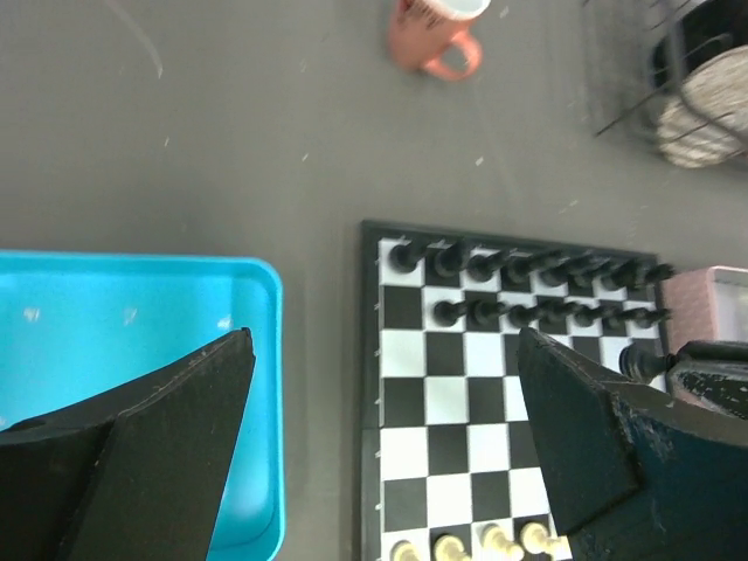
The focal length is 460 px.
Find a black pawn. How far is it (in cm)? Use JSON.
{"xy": [406, 256], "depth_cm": 35.5}
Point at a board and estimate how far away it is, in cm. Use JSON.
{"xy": [450, 466], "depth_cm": 34.4}
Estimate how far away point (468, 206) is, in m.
0.423
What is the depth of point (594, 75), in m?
0.518
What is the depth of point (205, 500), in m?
0.111
